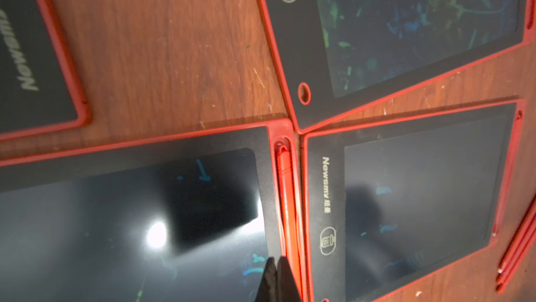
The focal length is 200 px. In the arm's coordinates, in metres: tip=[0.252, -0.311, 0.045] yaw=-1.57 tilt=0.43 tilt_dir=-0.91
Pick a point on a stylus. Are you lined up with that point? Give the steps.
Stylus: at (286, 200)
Spot straight below the gripper: (264, 229)
Gap right in the picture ≈ 0.013 m
Gap up in the picture ≈ 0.016 m
Picture right, in the arm's axes = (cos(yaw), sin(yaw)) = (cos(-1.57), sin(-1.57)) = (0.001, -1.000)
Picture up, in the arm's axes = (-sin(yaw), cos(yaw)) = (1.000, 0.001)
Move = gap right * picture right + gap up * picture up = 0.013 * (0.001, -1.000) + 0.016 * (1.000, 0.001) = (0.016, -0.013) m
Goal = tip + move = (0.252, -0.311) + (0.016, -0.013) = (0.268, -0.324) m
Length of the move = sqrt(0.016^2 + (-0.013)^2) = 0.021 m
Lined up (within 0.02 m)? 0.021 >= 0.02, so no
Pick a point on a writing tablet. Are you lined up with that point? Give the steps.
Writing tablet: at (91, 243)
Spot straight below the gripper: (264, 229)
Gap right in the picture ≈ -0.083 m
Gap up in the picture ≈ 0.010 m (as if seen from straight overhead; perspective puts the point's pixel below the landing spot)
Picture right, in the arm's axes = (cos(yaw), sin(yaw)) = (cos(-1.57), sin(-1.57)) = (0.001, -1.000)
Picture up, in the arm's axes = (-sin(yaw), cos(yaw)) = (1.000, 0.001)
Move = gap right * picture right + gap up * picture up = -0.083 * (0.001, -1.000) + 0.010 * (1.000, 0.001) = (0.010, 0.083) m
Goal = tip + move = (0.252, -0.311) + (0.010, 0.083) = (0.262, -0.228) m
Length of the move = sqrt(0.010^2 + 0.083^2) = 0.084 m
Lined up (within 0.02 m)? 0.084 >= 0.02, so no
